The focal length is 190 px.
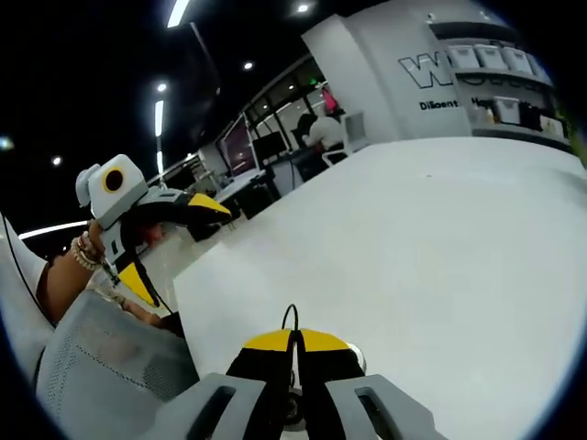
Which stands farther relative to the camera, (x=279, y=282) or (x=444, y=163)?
(x=444, y=163)

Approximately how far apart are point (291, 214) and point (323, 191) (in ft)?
0.461

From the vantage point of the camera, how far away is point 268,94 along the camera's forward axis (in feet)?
11.166

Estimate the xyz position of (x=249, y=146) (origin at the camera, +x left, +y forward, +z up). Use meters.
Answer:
(0.169, 0.647, 0.316)

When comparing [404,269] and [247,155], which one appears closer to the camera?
[404,269]

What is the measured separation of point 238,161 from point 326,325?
0.780 metres

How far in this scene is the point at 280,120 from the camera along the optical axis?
369.8cm

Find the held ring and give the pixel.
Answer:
[289,318]

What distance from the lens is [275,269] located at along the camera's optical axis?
323mm

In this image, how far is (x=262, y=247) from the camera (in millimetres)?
414

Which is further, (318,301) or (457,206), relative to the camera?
(457,206)

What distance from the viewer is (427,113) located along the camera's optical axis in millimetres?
740

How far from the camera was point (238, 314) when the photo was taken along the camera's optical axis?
0.257m

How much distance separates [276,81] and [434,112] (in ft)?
11.892

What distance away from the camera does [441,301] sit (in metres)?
0.146

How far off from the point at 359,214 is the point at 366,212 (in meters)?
0.015

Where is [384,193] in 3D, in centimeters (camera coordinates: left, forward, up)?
(-20.0, 40.1, 8.8)

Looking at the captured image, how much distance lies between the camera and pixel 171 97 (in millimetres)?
2075
